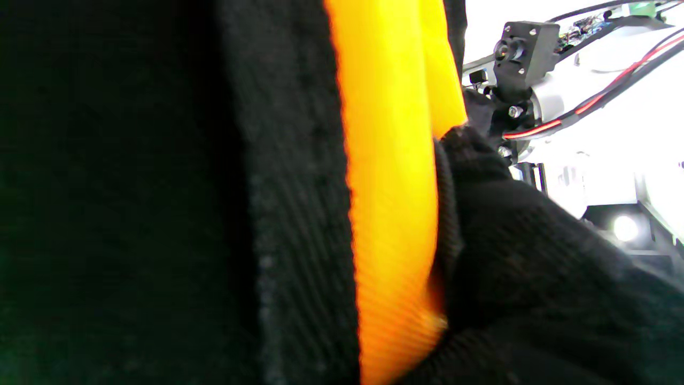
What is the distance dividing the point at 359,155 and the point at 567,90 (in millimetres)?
240

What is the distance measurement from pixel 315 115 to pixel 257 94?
0.014 m

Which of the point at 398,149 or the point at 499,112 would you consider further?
the point at 499,112

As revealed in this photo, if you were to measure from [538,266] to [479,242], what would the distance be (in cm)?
1.5

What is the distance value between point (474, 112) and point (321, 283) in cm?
20.0

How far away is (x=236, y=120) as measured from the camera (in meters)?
0.068

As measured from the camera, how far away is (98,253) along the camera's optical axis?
6.3cm

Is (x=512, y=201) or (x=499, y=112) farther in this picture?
(x=499, y=112)

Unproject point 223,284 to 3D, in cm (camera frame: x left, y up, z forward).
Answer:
(2.7, -2.1, 7.0)

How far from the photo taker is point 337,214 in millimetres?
74

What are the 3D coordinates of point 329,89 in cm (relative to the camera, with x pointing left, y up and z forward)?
(0.2, 2.6, 7.3)

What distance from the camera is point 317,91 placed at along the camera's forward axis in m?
0.072

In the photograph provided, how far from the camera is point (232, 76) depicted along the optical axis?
0.218 feet

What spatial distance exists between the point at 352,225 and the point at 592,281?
0.058m

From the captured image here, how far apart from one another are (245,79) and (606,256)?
0.319 ft

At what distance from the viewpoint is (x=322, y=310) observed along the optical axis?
0.072m

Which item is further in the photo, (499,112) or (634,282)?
(499,112)

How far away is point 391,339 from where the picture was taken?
0.077 m

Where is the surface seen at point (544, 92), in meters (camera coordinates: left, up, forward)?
(-0.164, 0.081, 0.227)

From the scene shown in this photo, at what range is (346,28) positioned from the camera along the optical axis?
0.237ft

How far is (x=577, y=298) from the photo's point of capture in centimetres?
6.8
